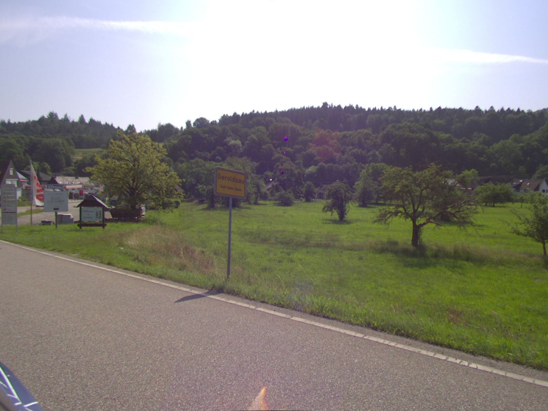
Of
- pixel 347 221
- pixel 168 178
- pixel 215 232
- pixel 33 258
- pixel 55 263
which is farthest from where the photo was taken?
pixel 347 221

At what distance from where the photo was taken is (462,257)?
77.5ft

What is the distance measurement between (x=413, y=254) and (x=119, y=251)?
2026cm

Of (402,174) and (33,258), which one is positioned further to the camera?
(402,174)

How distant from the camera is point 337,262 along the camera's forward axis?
70.4 feet

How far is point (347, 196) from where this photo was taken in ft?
167

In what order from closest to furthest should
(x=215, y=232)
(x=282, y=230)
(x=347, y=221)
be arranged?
(x=215, y=232)
(x=282, y=230)
(x=347, y=221)

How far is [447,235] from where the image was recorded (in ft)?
115

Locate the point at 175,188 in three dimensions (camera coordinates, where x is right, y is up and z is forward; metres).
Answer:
(-12.03, 1.99, 41.73)

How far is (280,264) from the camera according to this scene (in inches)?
809

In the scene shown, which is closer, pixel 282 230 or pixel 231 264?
pixel 231 264

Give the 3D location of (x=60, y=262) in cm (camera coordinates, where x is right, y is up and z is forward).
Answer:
(-651, -170, 1042)

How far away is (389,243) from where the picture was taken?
28288mm

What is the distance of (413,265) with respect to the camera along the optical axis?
69.9ft

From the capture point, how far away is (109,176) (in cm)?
3798

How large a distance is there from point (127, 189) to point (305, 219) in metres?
26.2

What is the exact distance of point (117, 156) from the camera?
128ft

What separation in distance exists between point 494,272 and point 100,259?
2029 centimetres

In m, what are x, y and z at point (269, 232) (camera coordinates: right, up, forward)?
(-0.47, -2.84, 37.01)

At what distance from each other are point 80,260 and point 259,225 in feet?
103

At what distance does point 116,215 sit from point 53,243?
28.9 metres

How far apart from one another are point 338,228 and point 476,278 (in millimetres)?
23404
